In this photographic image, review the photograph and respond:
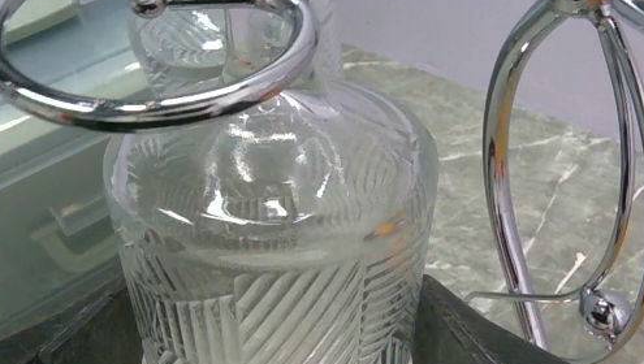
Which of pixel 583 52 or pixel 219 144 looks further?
pixel 583 52

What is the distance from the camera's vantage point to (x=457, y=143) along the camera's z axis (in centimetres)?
58.8

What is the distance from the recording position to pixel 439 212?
51.5 cm

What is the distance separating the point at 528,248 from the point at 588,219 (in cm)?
6.5

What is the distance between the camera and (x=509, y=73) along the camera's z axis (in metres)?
0.191

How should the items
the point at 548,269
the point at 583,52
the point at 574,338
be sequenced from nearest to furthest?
the point at 574,338, the point at 548,269, the point at 583,52

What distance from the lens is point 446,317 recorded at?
0.365ft

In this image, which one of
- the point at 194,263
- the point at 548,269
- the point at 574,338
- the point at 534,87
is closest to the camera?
the point at 194,263

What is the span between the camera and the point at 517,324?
1.377 feet

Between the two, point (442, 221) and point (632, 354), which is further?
point (442, 221)

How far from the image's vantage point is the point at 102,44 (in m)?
0.423

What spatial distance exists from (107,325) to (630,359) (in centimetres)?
39.0

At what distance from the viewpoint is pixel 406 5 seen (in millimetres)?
685

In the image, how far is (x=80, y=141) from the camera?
0.387m

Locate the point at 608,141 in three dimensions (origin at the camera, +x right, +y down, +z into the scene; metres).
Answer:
(0.282, -0.040, 0.569)

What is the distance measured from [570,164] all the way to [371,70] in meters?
0.270

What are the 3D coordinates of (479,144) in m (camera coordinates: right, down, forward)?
(0.160, -0.037, 0.584)

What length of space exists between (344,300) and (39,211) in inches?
13.88

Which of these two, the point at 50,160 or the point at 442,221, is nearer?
the point at 50,160

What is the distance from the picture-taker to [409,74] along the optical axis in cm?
70.0

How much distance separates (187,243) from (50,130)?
1.053 ft

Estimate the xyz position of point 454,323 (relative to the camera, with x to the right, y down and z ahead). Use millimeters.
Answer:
(25, 27, 108)

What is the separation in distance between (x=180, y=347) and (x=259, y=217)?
3.4 centimetres
